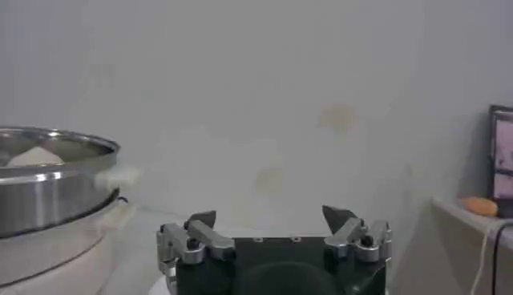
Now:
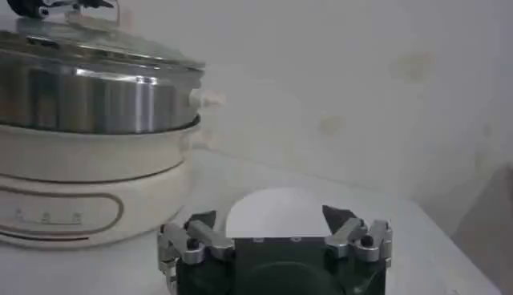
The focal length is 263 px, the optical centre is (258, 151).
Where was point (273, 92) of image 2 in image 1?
[214, 148]
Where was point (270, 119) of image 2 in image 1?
[213, 173]
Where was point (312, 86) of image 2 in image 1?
[249, 141]
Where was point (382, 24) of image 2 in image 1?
[306, 83]
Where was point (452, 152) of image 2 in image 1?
[384, 193]
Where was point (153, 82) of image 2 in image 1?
[57, 176]
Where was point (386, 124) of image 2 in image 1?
[322, 172]
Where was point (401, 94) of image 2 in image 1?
[331, 143]
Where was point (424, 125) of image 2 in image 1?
[356, 170]
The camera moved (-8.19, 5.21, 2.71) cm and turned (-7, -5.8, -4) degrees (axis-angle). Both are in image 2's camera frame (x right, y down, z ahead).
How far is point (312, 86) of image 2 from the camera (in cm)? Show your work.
Match in image 1: (249, 141)
Lens distortion: small
Corrected for the turn = (249, 141) rotated by (7, 5.8, 4) degrees = (278, 109)
Parallax in x = 278 − 312 = -34 px
Pixels from centre = 278 − 258 = 20 px
Depth = (focal length × move right − pixels from centre × move ahead) / parallax = (263 × (-8.19) − 20 × 2.71) / (-34) = (-2153.97 − 54.2) / (-34) = -2208.17 / (-34) = 64.9 cm
